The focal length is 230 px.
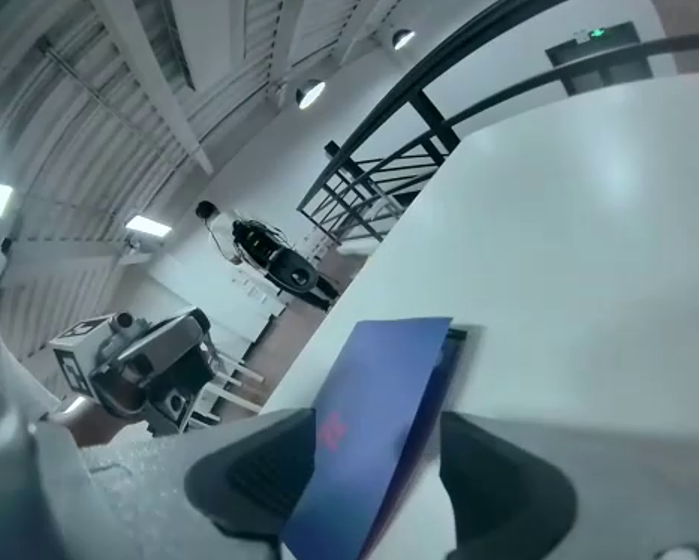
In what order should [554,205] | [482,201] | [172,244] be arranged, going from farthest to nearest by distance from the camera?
[172,244]
[482,201]
[554,205]

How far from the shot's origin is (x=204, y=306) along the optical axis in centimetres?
401.8

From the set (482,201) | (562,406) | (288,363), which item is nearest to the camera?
(562,406)

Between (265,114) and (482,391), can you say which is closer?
(482,391)

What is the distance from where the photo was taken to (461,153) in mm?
370

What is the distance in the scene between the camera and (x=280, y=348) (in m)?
3.39

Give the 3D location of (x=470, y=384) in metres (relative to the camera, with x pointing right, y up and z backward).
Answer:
(0.068, -0.059, -0.110)

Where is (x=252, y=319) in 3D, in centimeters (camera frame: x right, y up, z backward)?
(-196.5, -76.8, -439.8)

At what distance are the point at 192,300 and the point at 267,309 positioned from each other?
1.45 metres

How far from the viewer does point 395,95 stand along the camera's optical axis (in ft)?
2.46

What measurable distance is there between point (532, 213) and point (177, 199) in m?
4.99

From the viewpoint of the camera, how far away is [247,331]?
4.37 metres

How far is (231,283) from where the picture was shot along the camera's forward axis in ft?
13.79

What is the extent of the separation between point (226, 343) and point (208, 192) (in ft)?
9.46

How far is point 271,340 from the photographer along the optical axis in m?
3.90

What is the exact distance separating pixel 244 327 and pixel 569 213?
4892mm

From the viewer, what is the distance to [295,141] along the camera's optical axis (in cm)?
423.4

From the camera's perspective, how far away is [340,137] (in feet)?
14.82

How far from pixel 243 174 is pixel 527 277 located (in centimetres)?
487.1

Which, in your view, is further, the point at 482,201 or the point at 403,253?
the point at 403,253

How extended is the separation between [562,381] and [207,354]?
0.31 meters

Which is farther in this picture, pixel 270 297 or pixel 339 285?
pixel 270 297

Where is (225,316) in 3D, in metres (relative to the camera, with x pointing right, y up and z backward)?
(-2.439, -0.675, -4.186)
